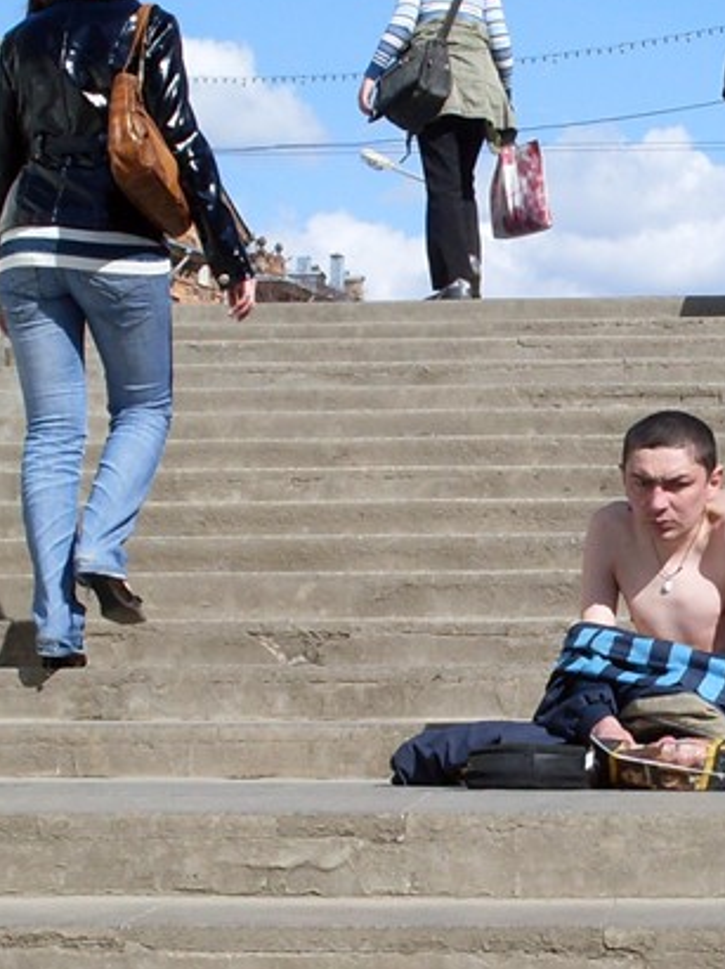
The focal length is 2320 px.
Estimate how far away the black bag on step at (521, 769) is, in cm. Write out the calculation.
Edge pixels: (463, 768), (595, 768)
Physical span ≈ 28.7 cm
Span in the image = 595 - 463 = 132 px
Distance from the camera = focal length · physical span / span in the image = 2320 · 28.7 / 132 = 504.4 cm
